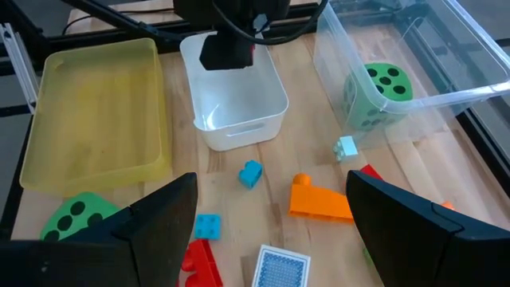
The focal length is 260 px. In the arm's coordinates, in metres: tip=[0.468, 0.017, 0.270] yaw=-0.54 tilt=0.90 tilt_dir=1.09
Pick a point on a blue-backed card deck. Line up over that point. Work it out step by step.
Blue-backed card deck: pixel (282, 269)
Spot straight below the gripper: (277, 259)
Error right in the picture ≈ 0.006 m
Error up in the picture ≈ -0.012 m
Picture right, in the arm's axes = (cos(yaw), sin(yaw)) = (cos(-0.54), sin(-0.54)) = (0.858, -0.514)
Picture up, in the arm's axes = (-sin(yaw), cos(yaw)) = (0.514, 0.858)
Move = error right · picture right + error up · picture up = 0.006 · (0.858, -0.514) + (-0.012) · (0.514, 0.858) = (-0.001, -0.013) m
Target = tip + move = (0.468, 0.017) + (-0.001, -0.013) = (0.467, 0.004) m
Length of the move = √((-0.001)² + (-0.013)²) = 0.013 m
Lined up to begin with (within 0.02 m)? 0.013 < 0.02, so yes
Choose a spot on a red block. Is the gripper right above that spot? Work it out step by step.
Red block: pixel (199, 262)
Spot straight below the gripper: (277, 259)
Error right in the picture ≈ -0.095 m
Error up in the picture ≈ -0.005 m
Picture right, in the arm's axes = (cos(yaw), sin(yaw)) = (cos(-0.54), sin(-0.54)) = (0.858, -0.514)
Picture up, in the arm's axes = (-sin(yaw), cos(yaw)) = (0.514, 0.858)
Move = error right · picture right + error up · picture up = -0.095 · (0.858, -0.514) + (-0.005) · (0.514, 0.858) = (-0.084, 0.045) m
Target = tip + move = (0.468, 0.017) + (-0.084, 0.045) = (0.384, 0.062) m
Length of the move = √((-0.084)² + 0.045²) = 0.095 m
Lined up (within 0.02 m)? 0.095 ≥ 0.02, so no
